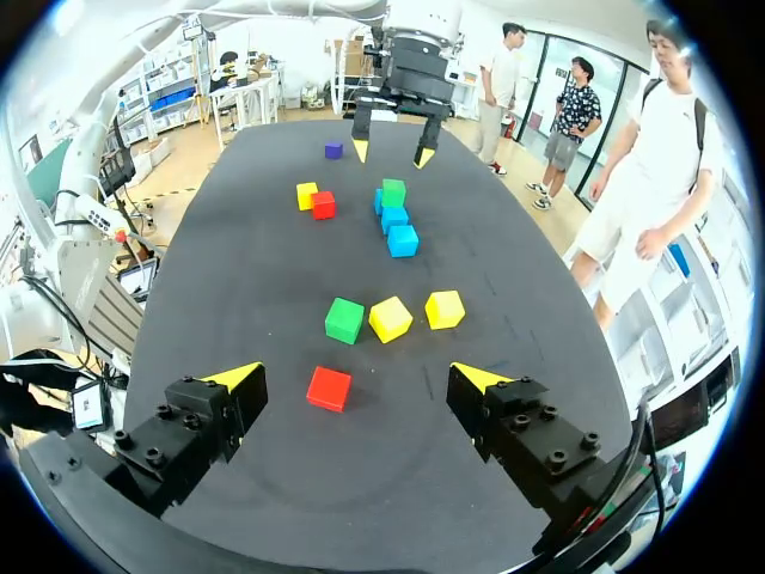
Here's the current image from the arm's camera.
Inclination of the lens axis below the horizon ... 53 degrees
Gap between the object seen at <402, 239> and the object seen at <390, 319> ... 0.084 m
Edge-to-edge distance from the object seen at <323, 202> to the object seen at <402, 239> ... 0.088 m
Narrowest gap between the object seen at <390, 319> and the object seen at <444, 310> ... 0.030 m
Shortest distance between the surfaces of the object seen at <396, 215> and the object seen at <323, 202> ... 0.067 m
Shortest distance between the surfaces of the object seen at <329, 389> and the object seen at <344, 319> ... 0.039 m
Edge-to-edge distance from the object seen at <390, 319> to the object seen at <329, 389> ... 0.055 m
